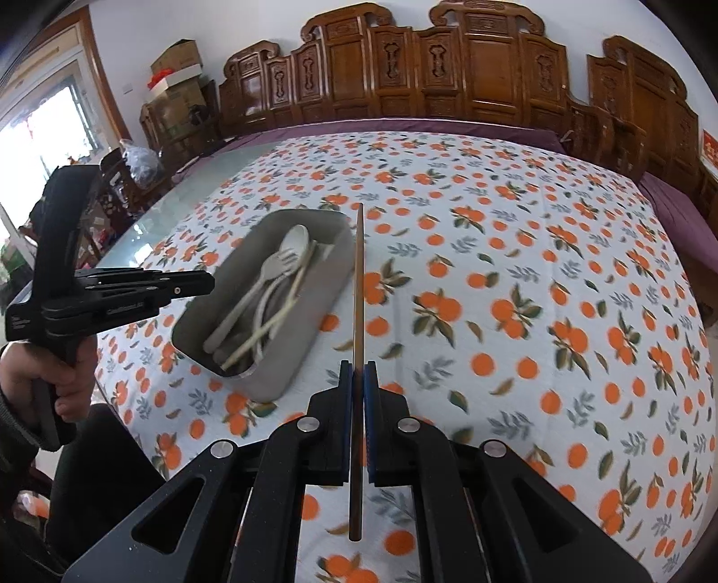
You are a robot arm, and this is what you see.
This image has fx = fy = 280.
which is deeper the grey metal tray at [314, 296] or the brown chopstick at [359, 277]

the grey metal tray

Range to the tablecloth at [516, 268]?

26.6 cm

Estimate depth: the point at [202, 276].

20.7 cm

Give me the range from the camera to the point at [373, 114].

113.3 cm

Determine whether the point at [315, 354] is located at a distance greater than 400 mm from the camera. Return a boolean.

false

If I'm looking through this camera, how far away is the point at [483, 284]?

26.3 cm

